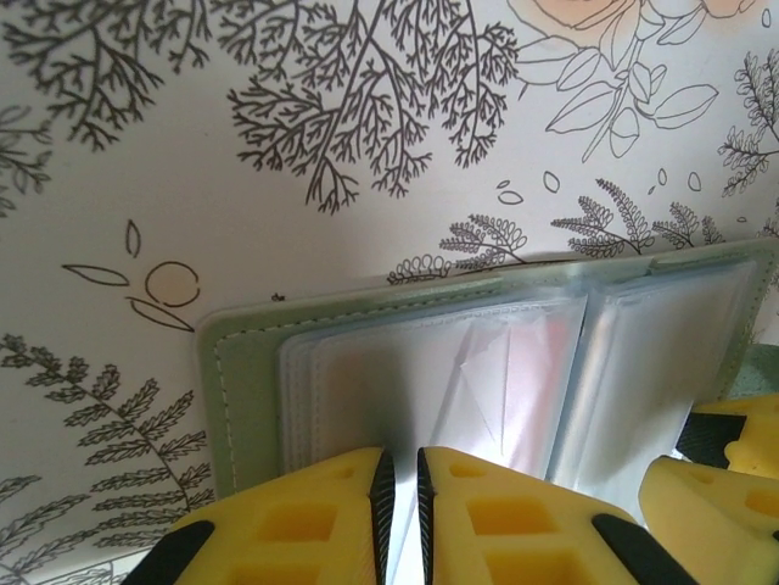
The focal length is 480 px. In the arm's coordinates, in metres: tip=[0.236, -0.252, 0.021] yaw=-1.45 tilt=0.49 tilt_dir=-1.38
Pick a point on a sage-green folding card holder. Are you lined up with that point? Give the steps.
Sage-green folding card holder: at (239, 340)
Where the gripper would land: (393, 455)
Error right in the picture: about -0.025 m
Error up in the picture: about 0.031 m
Picture right, in the arm's axes = (cos(yaw), sin(yaw)) = (cos(-1.45), sin(-1.45)) = (0.121, -0.993)
Picture up, in the arm's axes = (-sin(yaw), cos(yaw)) = (0.993, 0.121)
Move = error right * picture right + error up * picture up = -0.025 * (0.121, -0.993) + 0.031 * (0.993, 0.121) = (0.028, 0.029) m
Target = tip + move = (0.236, -0.252) + (0.028, 0.029) = (0.264, -0.223) m
Length of the move = sqrt(0.028^2 + 0.029^2) = 0.040 m
Lined up (within 0.02 m)? 0.040 >= 0.02, so no
